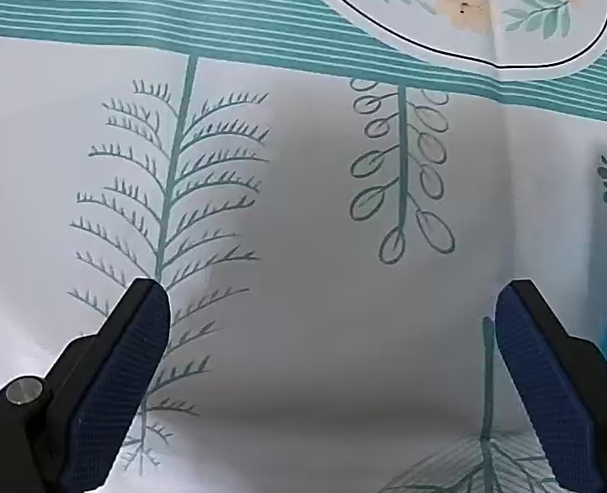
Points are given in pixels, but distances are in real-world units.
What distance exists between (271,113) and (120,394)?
11.7 cm

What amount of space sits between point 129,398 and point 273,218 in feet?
0.284

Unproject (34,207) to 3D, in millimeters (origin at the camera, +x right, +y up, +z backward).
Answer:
(-91, 10, -159)

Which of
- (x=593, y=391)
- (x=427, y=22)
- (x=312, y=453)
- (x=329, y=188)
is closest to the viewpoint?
(x=593, y=391)

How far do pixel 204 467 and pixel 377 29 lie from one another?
0.564 ft

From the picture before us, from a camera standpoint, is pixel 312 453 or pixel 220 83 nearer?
pixel 312 453

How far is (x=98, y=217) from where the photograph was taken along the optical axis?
162 millimetres

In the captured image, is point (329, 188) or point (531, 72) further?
point (531, 72)

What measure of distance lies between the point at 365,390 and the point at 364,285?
0.034m

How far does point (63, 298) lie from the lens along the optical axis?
0.154 meters

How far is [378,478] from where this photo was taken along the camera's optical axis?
0.152 metres

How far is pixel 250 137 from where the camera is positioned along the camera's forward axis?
6.89 inches

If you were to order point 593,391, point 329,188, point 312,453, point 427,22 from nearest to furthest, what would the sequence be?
point 593,391 < point 312,453 < point 329,188 < point 427,22

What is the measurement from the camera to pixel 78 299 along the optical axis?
0.154 metres

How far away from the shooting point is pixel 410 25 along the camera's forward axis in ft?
0.641

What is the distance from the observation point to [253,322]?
0.160 metres

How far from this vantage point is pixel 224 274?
6.40 inches

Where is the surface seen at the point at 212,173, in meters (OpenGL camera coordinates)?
(-0.030, 0.024, -0.169)

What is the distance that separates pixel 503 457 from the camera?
0.157m

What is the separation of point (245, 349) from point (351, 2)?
14.1 centimetres

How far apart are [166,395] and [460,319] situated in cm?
9.7

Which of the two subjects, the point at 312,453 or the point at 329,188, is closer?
the point at 312,453

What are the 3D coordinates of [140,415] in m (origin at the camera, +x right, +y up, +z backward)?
(-0.050, -0.053, -0.149)
